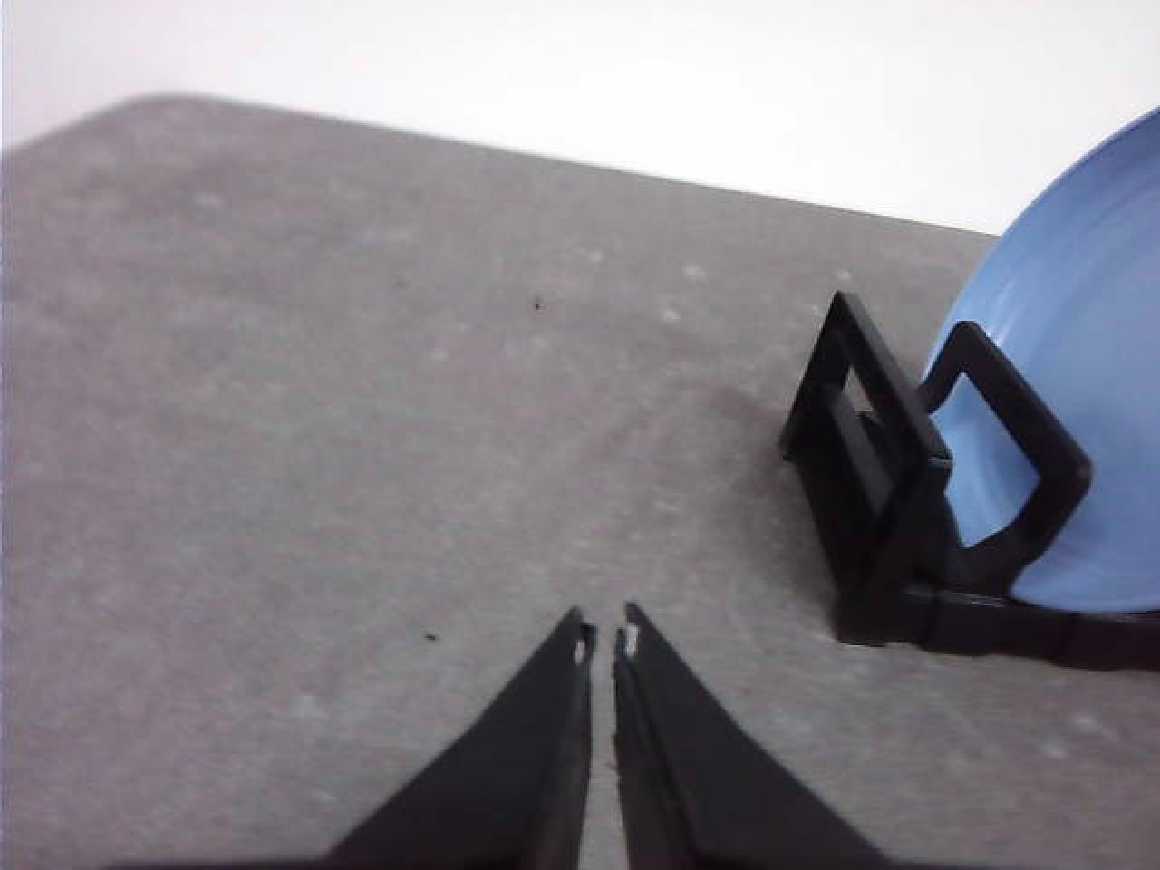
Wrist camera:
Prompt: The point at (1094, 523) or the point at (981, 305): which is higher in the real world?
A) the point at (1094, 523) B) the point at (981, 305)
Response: B

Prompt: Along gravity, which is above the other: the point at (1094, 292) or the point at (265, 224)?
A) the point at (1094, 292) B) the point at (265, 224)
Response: A

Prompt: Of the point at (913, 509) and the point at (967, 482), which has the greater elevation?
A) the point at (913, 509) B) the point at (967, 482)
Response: A

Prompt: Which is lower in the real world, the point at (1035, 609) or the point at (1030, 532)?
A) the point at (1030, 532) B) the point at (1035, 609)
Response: B

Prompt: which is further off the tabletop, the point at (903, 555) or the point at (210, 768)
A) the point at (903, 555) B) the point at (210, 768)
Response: A

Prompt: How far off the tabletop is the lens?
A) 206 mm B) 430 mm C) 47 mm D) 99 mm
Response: A

